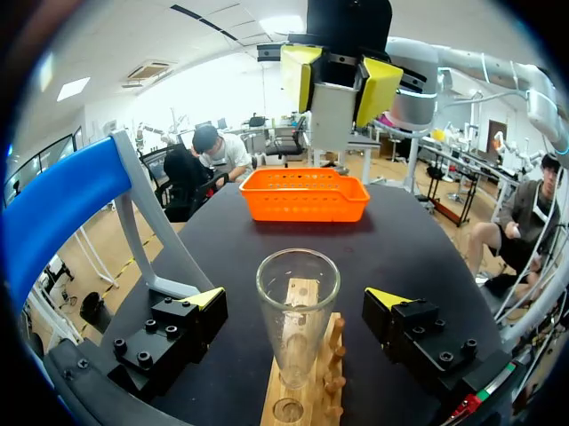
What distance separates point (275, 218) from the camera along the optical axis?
0.449 m

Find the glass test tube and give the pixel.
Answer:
[298, 320]

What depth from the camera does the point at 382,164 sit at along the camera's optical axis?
143.58 inches

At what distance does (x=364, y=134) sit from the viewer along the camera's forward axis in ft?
13.552

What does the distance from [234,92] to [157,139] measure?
295.4cm

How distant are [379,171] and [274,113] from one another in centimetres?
316.4

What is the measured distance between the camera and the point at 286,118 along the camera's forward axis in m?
3.635

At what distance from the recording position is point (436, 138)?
3217mm

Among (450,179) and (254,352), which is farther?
(450,179)

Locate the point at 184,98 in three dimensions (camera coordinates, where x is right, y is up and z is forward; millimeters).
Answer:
(-3256, 3688, 4025)

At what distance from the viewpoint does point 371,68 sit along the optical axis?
0.289 feet

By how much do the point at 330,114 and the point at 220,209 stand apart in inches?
18.59

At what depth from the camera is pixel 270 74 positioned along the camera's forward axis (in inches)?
152.05

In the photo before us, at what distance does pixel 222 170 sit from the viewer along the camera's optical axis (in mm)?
1603

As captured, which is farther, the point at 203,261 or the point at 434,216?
the point at 434,216

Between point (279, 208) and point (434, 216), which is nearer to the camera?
point (279, 208)

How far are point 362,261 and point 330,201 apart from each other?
0.145 m

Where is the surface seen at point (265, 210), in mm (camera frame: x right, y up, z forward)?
(-65, 27, 434)
